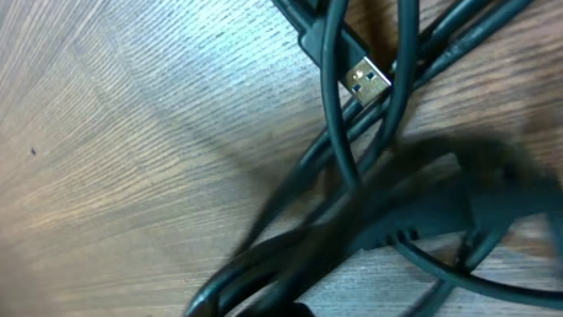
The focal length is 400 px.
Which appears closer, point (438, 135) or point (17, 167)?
point (438, 135)

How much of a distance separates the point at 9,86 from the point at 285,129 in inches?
9.22

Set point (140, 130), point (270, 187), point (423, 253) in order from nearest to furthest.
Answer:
1. point (423, 253)
2. point (270, 187)
3. point (140, 130)

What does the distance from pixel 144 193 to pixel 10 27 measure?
0.138 metres

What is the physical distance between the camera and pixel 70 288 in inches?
15.61

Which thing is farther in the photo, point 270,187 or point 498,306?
point 270,187

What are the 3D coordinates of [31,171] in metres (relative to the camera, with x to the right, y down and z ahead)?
(-0.213, 0.011, 0.323)

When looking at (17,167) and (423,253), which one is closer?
(423,253)

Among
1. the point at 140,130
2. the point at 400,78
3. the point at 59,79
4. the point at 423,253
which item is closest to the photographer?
the point at 400,78

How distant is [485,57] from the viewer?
4.81 inches

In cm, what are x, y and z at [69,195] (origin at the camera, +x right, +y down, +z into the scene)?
(-16.9, 3.0, 30.3)

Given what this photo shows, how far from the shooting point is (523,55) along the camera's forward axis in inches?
4.63

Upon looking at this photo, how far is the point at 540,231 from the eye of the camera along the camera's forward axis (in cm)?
13.5

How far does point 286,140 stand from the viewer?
172 mm

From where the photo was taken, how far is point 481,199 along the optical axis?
5.01 inches

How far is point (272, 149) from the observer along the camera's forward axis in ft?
0.585

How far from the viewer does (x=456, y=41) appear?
4.82 inches

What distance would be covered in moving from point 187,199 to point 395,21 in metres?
0.148

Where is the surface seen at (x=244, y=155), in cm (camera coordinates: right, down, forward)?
(-1.8, -0.1, 18.9)

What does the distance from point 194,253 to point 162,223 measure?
2.9cm

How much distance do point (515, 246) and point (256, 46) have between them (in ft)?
0.391

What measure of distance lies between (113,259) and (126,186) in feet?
0.304

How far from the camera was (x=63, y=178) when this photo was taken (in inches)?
11.70
